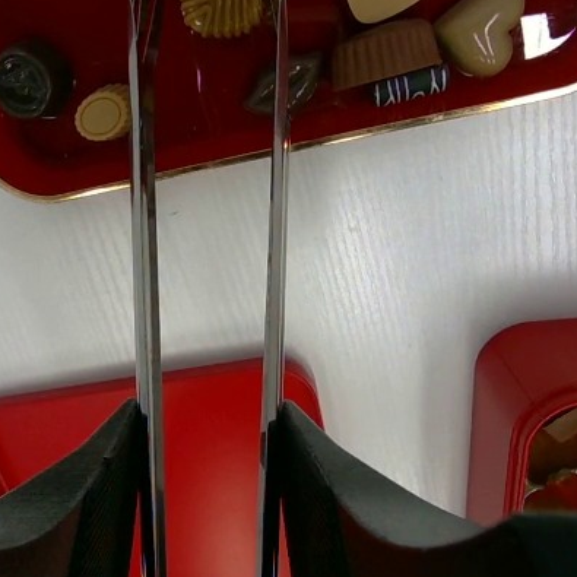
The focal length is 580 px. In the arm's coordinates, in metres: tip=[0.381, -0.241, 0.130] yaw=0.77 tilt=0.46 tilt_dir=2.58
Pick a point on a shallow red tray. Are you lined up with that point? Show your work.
Shallow red tray: pixel (206, 78)
Where the gripper would land: (240, 278)
Offset right in the picture ≈ -0.014 m
Offset up in the picture ≈ 0.080 m
Picture right, in the arm's axes = (cos(yaw), sin(yaw)) = (cos(0.77), sin(0.77)) = (0.718, 0.696)
Picture up, in the arm's axes = (-sin(yaw), cos(yaw)) = (-0.696, 0.718)
Move = offset right × picture right + offset up × picture up = -0.014 × (0.718, 0.696) + 0.080 × (-0.696, 0.718) = (-0.066, 0.048) m
Target = tip + move = (0.381, -0.241) + (-0.066, 0.048) = (0.315, -0.193) m
Length of the move = √((-0.066)² + 0.048²) = 0.082 m
Lined up (within 0.02 m)? 0.082 ≥ 0.02, so no
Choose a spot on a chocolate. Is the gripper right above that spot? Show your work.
Chocolate: pixel (400, 47)
Where the gripper would land: (240, 278)
Offset right in the picture ≈ 0.052 m
Offset up in the picture ≈ 0.090 m
Picture right, in the arm's axes = (cos(yaw), sin(yaw)) = (cos(0.77), sin(0.77)) = (0.718, 0.696)
Picture up, in the arm's axes = (-sin(yaw), cos(yaw)) = (-0.696, 0.718)
Move = offset right × picture right + offset up × picture up = 0.052 × (0.718, 0.696) + 0.090 × (-0.696, 0.718) = (-0.025, 0.101) m
Target = tip + move = (0.381, -0.241) + (-0.025, 0.101) = (0.356, -0.140) m
Length of the move = √((-0.025)² + 0.101²) = 0.104 m
Lined up (within 0.02 m)? 0.104 ≥ 0.02, so no
